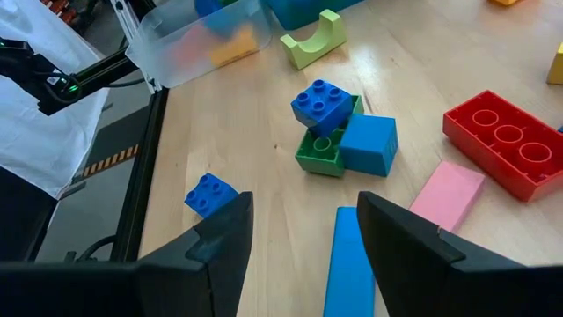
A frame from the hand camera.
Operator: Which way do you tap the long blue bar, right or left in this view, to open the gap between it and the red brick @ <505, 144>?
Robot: left
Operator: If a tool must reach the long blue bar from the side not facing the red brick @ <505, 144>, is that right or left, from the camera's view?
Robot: left
